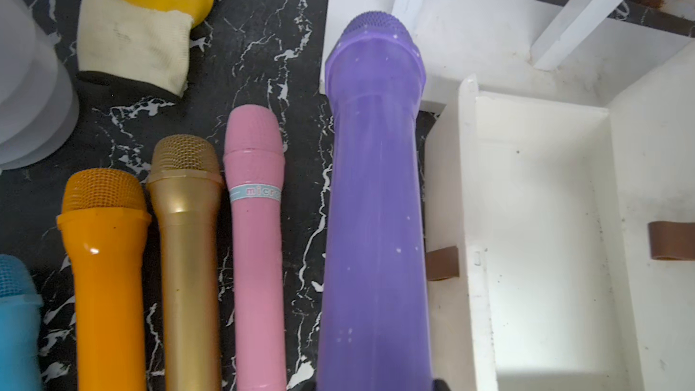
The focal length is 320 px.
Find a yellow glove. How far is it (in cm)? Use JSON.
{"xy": [146, 11], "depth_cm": 26.8}
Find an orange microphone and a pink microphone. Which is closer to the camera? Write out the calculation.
Orange microphone: at (109, 310), depth: about 20.0 cm
Pink microphone: at (257, 259), depth: about 22.6 cm
Compare the depths: 20.0 < 22.6
Closer: orange microphone
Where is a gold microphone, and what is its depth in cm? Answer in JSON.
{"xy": [188, 285], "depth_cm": 21.0}
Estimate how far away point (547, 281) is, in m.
0.292
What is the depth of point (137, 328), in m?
0.210
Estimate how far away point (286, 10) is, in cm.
32.1
